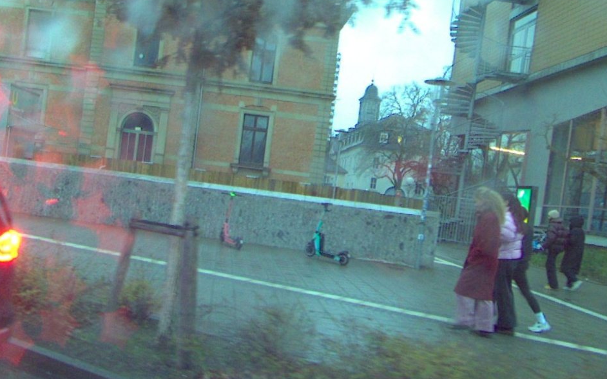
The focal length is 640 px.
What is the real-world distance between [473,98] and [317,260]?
66.5ft

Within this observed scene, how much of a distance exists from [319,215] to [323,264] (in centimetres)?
230

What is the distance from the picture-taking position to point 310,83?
34367mm

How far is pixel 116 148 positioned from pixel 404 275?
2231 cm

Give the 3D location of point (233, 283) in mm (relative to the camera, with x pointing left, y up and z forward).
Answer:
(1054, -1362, 9551)

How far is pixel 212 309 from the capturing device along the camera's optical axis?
753 cm

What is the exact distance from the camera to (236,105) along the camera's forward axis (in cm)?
3387

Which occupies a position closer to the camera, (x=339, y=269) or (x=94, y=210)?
(x=339, y=269)

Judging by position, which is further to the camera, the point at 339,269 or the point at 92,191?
the point at 92,191

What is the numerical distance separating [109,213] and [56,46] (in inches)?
802

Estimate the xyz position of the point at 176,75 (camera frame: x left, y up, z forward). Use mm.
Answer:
(6554, 5688, 32455)

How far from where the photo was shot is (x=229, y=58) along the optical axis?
6079 mm

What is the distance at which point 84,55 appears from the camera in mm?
32830

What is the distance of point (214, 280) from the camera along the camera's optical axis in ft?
31.5

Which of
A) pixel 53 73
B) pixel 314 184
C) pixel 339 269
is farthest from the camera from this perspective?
pixel 53 73

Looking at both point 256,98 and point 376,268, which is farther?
point 256,98

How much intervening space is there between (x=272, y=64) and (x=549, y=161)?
25.1 meters

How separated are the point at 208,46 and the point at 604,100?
76.8ft

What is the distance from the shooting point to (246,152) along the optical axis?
112 feet

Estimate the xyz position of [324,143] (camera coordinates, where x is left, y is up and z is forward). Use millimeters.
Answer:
(-982, 2355, 34389)

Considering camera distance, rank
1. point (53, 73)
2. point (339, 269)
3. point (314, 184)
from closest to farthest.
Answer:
point (339, 269) < point (314, 184) < point (53, 73)

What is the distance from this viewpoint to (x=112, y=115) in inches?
1267

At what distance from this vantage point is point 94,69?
32.1 m
